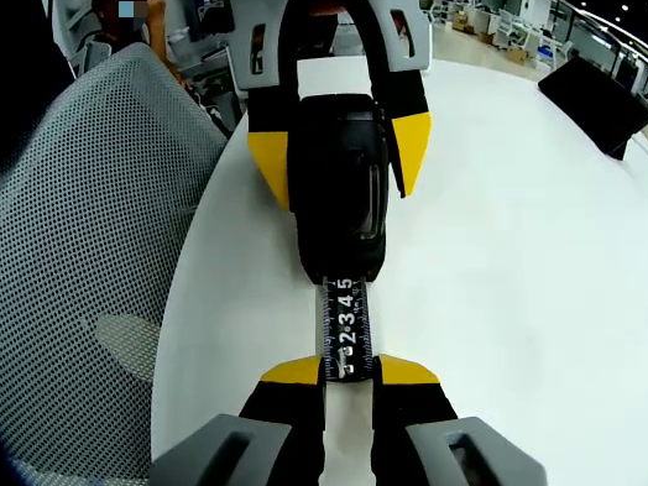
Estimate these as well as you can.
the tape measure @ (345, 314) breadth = 2.3 cm.
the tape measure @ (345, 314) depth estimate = 12.8 cm.
